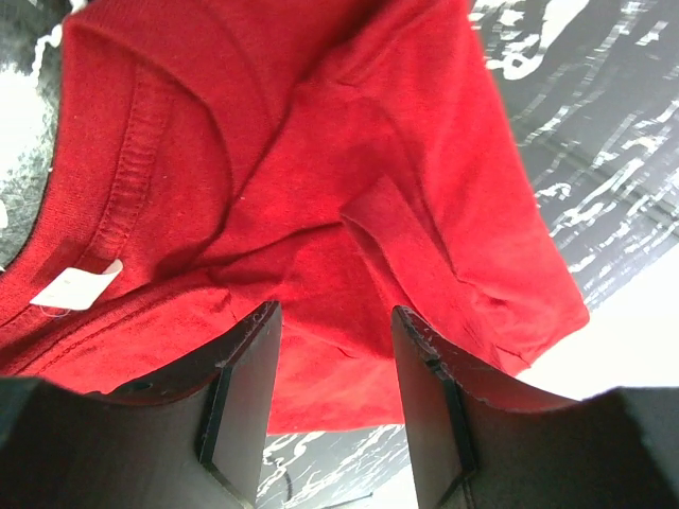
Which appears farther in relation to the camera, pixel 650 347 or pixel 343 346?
pixel 650 347

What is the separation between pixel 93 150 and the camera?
0.121 meters

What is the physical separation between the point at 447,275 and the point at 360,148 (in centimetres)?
7.5

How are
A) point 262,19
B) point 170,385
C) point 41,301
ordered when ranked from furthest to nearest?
point 41,301 > point 262,19 > point 170,385

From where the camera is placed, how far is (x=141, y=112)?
0.117 m

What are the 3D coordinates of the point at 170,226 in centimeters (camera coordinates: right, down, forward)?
(-6.3, -1.2, 15.2)

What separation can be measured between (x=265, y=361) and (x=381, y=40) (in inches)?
4.05

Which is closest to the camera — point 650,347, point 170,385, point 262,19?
point 170,385

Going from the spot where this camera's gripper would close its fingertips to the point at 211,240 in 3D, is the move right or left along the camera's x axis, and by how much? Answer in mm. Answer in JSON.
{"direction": "left", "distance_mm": 49}

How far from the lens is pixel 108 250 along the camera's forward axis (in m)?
0.140

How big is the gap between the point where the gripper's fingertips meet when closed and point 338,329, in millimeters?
61

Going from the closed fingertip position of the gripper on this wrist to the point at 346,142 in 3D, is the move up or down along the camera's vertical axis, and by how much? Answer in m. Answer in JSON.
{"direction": "up", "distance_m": 0.065}

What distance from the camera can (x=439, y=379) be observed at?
0.262ft

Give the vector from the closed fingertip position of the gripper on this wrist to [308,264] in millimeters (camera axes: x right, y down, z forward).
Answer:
(-13, -16, 42)

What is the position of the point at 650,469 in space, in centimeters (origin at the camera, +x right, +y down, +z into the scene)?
(2.3, 1.6, 3.1)

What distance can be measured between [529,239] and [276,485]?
0.358 metres

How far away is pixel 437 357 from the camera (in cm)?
9.3

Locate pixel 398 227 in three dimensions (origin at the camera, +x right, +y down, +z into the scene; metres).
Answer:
(0.024, -0.013, 0.177)

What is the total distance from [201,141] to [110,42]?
37 mm

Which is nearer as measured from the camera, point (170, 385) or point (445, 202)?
point (170, 385)

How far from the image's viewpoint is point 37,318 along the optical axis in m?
0.148

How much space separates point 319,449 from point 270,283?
0.310 meters

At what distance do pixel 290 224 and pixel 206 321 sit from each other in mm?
57

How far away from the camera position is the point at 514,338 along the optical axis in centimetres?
46.9

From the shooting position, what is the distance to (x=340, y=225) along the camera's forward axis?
19.4cm

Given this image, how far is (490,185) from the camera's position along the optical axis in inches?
9.15

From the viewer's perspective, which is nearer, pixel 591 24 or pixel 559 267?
pixel 591 24
